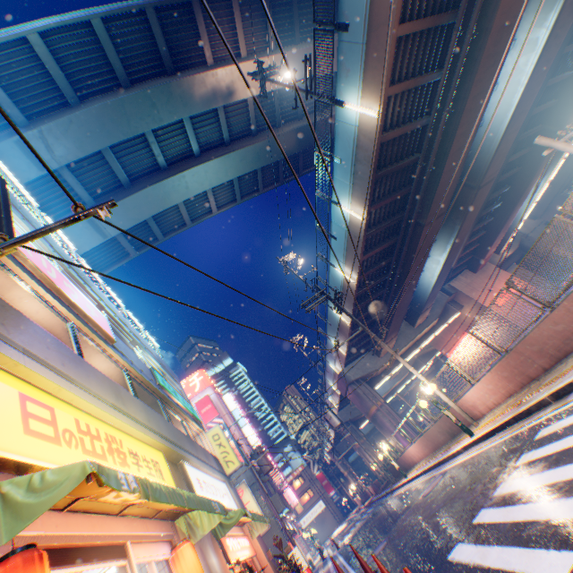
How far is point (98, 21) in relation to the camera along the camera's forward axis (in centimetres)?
1562

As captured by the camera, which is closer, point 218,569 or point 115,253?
point 218,569

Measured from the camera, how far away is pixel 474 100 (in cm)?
1208

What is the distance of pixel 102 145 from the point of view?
58.0 ft

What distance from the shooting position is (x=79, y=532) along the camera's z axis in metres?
3.76

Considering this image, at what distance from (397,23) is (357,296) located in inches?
602

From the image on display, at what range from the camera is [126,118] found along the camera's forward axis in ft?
57.8

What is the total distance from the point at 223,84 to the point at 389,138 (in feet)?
45.2

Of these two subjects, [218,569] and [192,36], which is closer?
[218,569]

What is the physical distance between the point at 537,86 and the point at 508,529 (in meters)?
20.4

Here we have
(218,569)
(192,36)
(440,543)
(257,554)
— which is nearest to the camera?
(440,543)

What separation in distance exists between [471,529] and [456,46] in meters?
15.2

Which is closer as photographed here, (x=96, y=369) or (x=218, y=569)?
(x=96, y=369)

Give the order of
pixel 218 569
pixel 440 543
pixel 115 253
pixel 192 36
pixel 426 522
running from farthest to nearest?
pixel 115 253
pixel 192 36
pixel 426 522
pixel 218 569
pixel 440 543

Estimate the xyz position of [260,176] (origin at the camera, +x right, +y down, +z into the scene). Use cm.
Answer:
(-247, -1061, 2772)

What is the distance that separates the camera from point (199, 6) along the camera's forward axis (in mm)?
17812

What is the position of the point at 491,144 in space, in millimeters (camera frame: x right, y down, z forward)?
(11782, -8173, 16500)

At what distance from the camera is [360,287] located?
2045cm

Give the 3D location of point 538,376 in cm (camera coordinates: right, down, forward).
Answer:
(783, 280, 891)

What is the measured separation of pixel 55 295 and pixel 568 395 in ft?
39.4

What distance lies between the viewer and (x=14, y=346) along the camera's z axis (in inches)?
168

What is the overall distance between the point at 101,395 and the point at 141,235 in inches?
831

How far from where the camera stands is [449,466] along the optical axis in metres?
11.0
